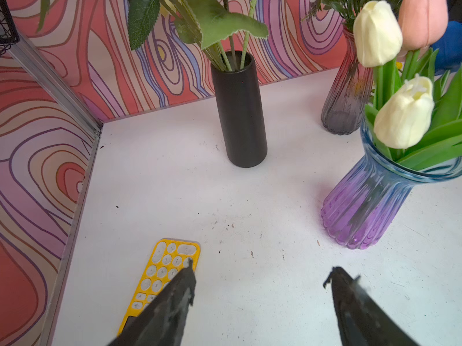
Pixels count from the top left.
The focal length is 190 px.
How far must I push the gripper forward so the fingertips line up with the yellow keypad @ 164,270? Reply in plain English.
Only counting the approach direction, the yellow keypad @ 164,270 is forward of the fingertip plane by 16cm.
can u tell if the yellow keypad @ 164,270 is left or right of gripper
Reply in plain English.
With the gripper as reference, the yellow keypad @ 164,270 sits to the left.
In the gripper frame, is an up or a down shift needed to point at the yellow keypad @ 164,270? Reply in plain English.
To aim directly at the yellow keypad @ 164,270, the end effector must shift, in its own frame, down.
